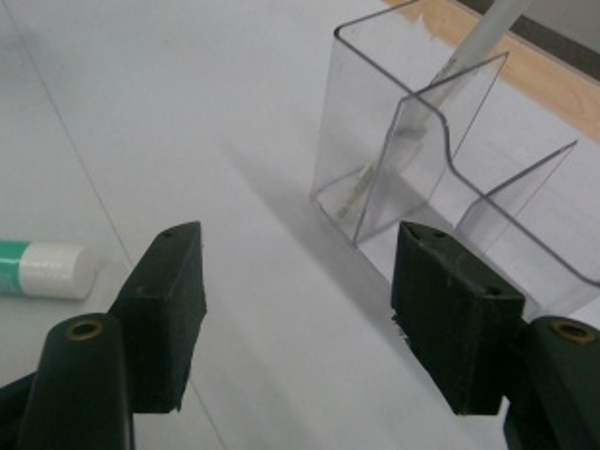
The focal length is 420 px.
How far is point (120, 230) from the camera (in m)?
0.232
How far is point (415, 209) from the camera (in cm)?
16.6
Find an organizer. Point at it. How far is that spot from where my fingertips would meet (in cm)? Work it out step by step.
Where the fingertips would meet: at (294, 255), depth ≈ 11.2 cm
Organizer: at (471, 165), depth ≈ 25.0 cm
Forward = object depth - fingertip depth = 25.0 - 11.2 = 13.8 cm
Right of the fingertips ≈ 11.7 cm
Down from the fingertips ≈ -4.6 cm
Total distance = √(forward² + right² + down²) = √(13.8² + 11.7² + (-4.6)²) = 18.7 cm
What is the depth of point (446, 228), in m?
0.155
